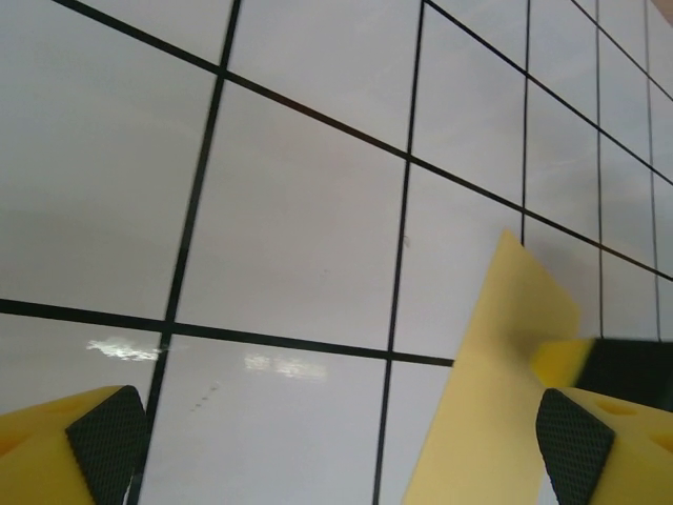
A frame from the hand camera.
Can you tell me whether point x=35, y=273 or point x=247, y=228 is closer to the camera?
Point x=35, y=273

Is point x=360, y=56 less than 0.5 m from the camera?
Yes

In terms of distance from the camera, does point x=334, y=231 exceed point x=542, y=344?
No

